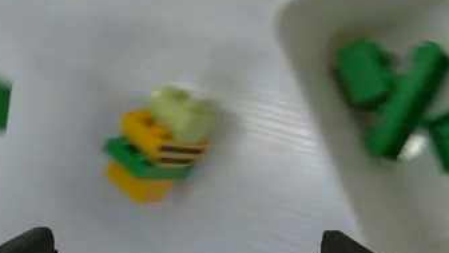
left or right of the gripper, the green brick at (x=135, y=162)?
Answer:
Going by the photo, left.
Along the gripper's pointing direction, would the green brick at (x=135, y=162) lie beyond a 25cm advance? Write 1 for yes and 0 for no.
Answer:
0
